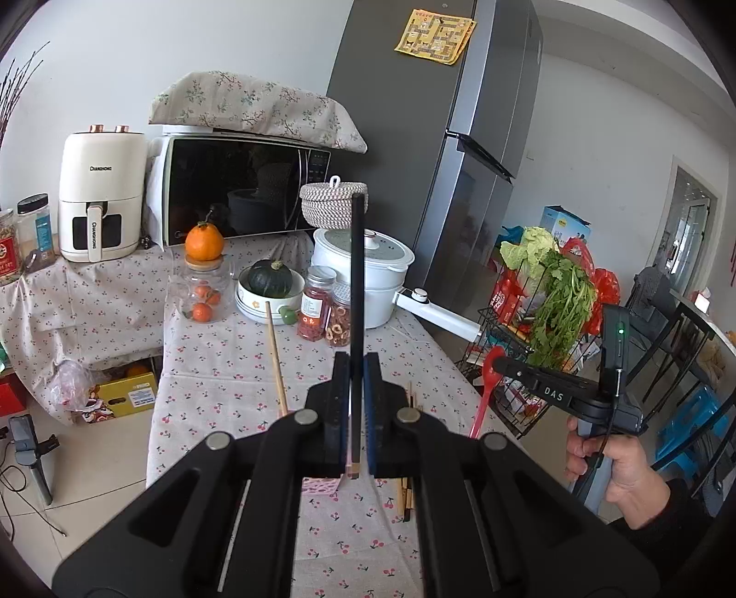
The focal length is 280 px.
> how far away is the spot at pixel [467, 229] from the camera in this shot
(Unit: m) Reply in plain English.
I'd say 0.942 m.
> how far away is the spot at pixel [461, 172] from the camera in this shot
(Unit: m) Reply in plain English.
I'd say 0.703 m.
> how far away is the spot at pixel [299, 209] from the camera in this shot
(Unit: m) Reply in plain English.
I'd say 0.767 m.
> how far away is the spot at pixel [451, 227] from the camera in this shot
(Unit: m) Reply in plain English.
I'd say 0.815 m.
